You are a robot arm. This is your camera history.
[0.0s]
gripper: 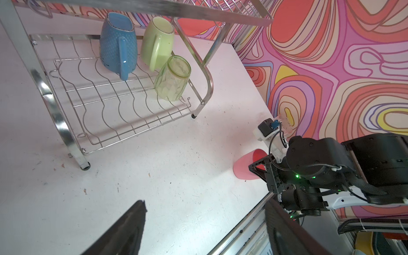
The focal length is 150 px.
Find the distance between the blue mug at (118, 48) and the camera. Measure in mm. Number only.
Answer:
313
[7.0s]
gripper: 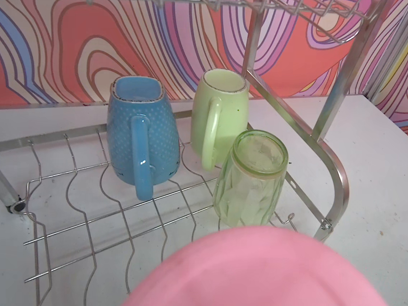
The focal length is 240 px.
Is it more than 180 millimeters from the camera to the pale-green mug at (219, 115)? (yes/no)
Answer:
yes
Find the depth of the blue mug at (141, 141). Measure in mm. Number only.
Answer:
265
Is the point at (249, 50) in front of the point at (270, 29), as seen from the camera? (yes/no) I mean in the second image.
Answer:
yes
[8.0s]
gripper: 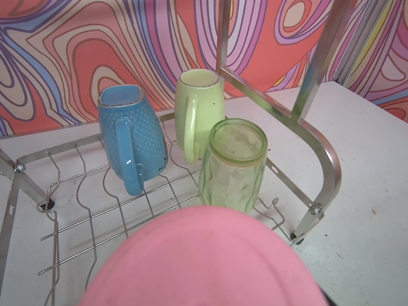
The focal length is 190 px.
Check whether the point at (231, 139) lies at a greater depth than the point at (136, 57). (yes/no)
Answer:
no
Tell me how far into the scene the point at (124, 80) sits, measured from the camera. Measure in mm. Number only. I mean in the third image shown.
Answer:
447
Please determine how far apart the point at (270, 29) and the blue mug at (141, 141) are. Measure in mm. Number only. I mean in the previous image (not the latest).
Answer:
422
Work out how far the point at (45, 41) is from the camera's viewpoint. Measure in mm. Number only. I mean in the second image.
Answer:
470
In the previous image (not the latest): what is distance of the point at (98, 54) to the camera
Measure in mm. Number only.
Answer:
498
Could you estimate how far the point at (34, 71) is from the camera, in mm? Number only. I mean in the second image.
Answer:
495
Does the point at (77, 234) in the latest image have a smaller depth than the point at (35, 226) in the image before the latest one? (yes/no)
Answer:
yes
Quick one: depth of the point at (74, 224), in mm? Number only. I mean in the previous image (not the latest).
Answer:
345
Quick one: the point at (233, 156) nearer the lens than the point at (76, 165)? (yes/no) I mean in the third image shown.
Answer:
yes
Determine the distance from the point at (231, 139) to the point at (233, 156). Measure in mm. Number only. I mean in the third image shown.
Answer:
22
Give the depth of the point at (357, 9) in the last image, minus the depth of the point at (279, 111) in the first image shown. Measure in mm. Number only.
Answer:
-268
